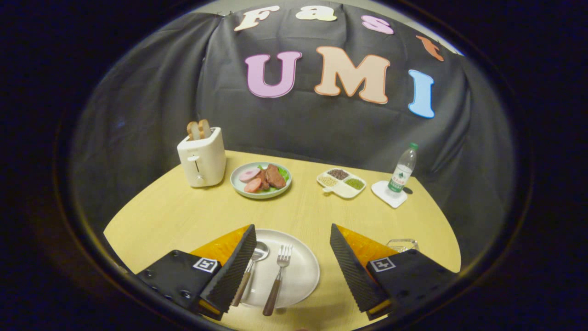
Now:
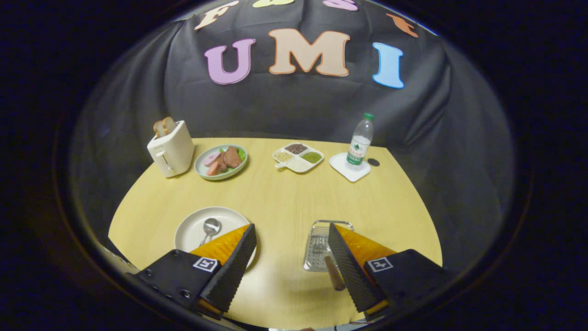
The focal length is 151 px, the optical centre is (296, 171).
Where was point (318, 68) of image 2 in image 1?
[361, 93]
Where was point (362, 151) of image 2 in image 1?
[405, 179]
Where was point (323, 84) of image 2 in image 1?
[363, 110]
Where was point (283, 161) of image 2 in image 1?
[329, 185]
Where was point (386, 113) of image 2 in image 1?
[417, 143]
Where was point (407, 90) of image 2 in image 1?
[436, 120]
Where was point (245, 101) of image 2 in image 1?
[285, 120]
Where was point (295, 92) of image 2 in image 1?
[338, 116]
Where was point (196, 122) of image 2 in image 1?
[229, 133]
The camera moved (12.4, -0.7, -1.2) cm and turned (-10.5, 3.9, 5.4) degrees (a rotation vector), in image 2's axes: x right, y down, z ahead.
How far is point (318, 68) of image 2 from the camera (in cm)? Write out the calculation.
Same point in image 1: (361, 93)
Lens distortion: too large to triangulate
Depth by eye ≈ 50.0 cm
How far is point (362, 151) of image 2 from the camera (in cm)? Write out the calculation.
Same point in image 1: (405, 179)
Lens distortion: too large to triangulate
Depth by eye ≈ 44.5 cm
